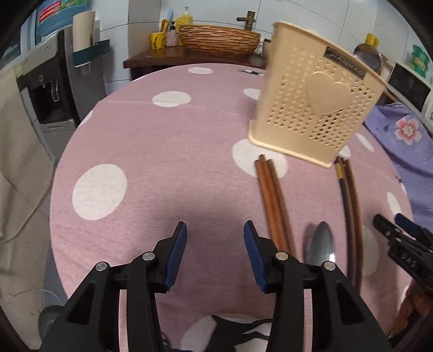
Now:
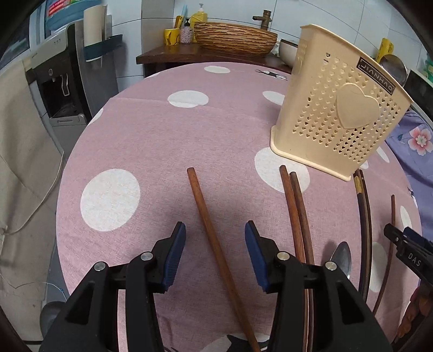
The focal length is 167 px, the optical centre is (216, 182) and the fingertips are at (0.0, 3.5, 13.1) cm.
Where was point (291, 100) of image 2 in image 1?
[265, 93]
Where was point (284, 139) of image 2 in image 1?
[261, 130]
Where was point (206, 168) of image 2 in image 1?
[187, 159]
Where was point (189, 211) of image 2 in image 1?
[171, 197]
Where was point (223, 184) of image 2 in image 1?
[203, 173]
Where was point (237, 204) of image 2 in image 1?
[216, 189]
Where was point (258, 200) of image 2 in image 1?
[235, 185]
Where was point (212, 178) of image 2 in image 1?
[192, 167]
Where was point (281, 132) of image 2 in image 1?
[257, 124]
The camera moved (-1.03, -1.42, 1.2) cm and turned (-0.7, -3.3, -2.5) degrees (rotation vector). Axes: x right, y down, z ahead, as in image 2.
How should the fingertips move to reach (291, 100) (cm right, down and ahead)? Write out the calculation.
Same point in image 1: (265, 93)
Lens distortion: too large to triangulate
Depth by eye ~ 14.1 cm
Right of the camera ~ 7.6 cm
Down from the camera ~ -8.2 cm
Offset = (right, down, depth) - fingertips = (7.6, -8.2, 14.1) - (0.0, 3.5, 13.1) = (7.6, -11.7, 1.0) cm
Would closing now pinch that exact spot? no
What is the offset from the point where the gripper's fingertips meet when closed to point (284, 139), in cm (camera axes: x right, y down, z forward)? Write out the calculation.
Same point in image 1: (261, 130)
Lens distortion: too large to triangulate
Depth by eye ~ 17.6 cm
Right of the camera ~ 7.9 cm
Down from the camera ~ -4.9 cm
Offset = (right, down, depth) - fingertips = (7.9, -4.9, 17.6) - (0.0, 3.5, 13.1) = (7.9, -8.4, 4.5) cm
Would closing now pinch that exact spot? no
